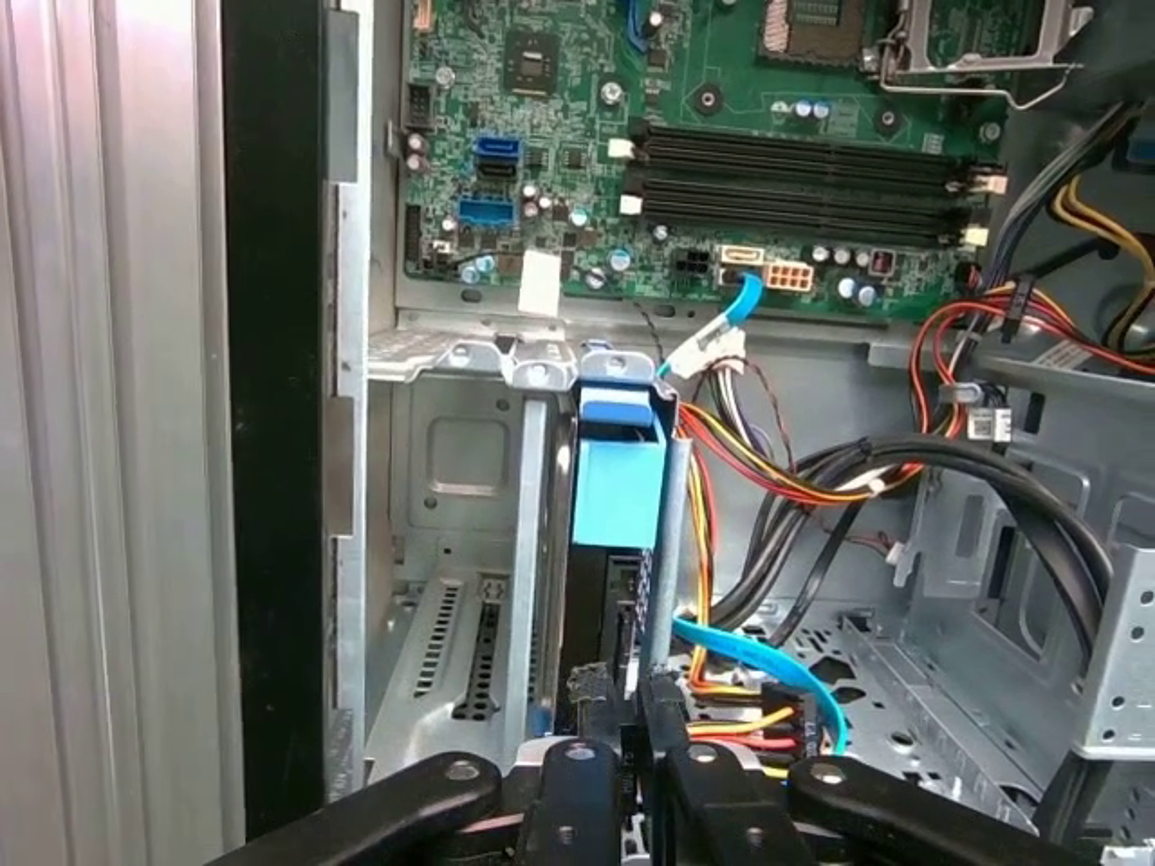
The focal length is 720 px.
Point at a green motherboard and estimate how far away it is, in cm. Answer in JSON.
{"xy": [755, 125], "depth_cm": 29.3}
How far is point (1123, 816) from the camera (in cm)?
21.6
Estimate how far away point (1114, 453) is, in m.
0.23
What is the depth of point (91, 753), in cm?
36.2
